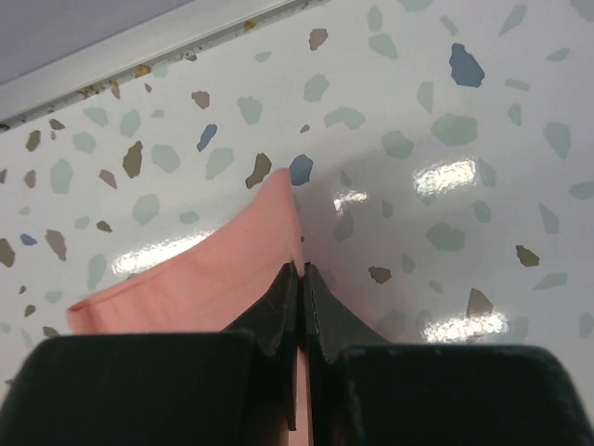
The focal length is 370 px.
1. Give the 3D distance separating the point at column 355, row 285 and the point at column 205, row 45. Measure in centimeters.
About 14.6 cm
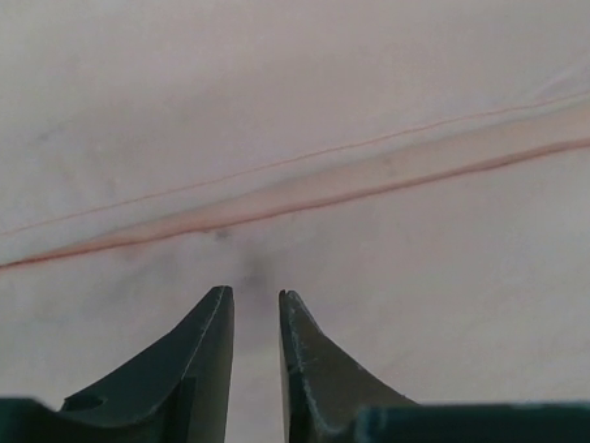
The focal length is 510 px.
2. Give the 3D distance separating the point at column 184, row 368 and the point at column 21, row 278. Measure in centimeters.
About 11.2 cm
